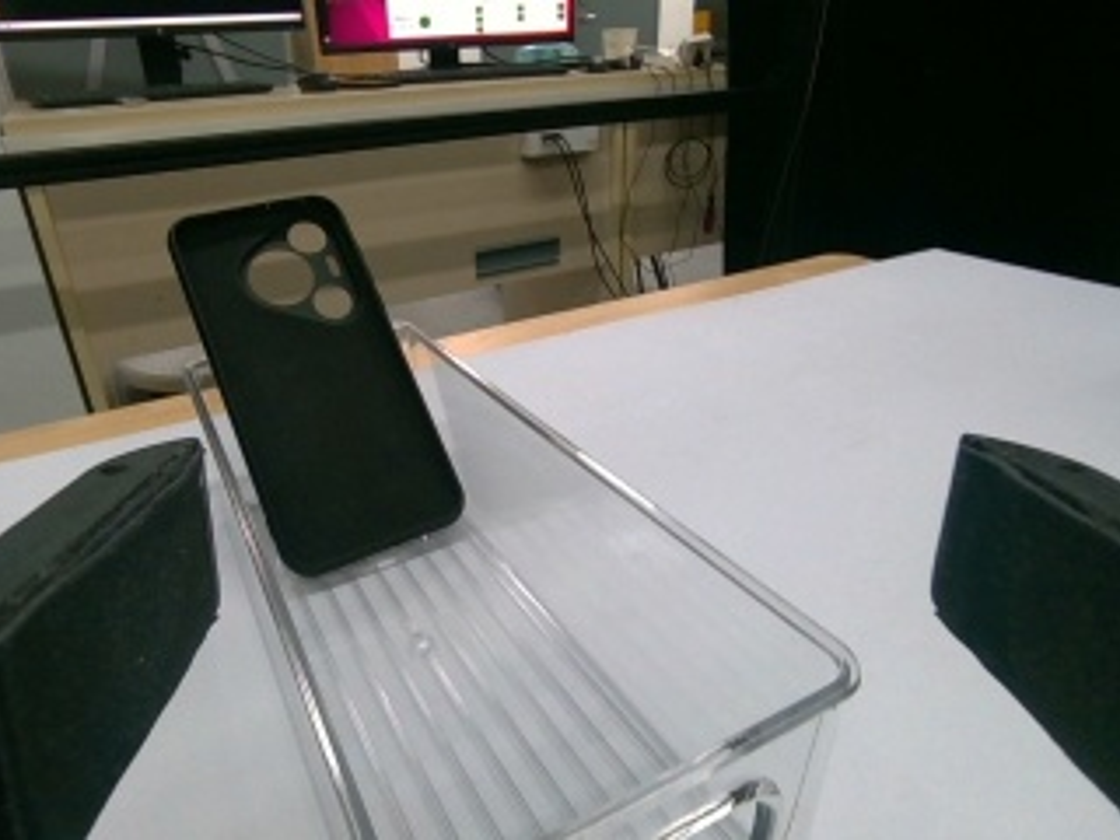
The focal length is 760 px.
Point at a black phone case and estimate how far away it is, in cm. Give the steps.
Pixel: (334, 425)
Edge pixels: (229, 405), (397, 345)
Size in pixels = sqrt((397 - 229)^2 + (405 - 345)^2) = 178 px
Real size: about 7.6 cm
Depth = focal length * real size / size in pixels = 760 * 7.6 / 178 = 32.4 cm
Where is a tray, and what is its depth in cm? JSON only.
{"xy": [565, 684], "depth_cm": 24.4}
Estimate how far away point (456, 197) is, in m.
1.585
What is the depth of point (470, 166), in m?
1.571
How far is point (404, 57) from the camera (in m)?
1.821
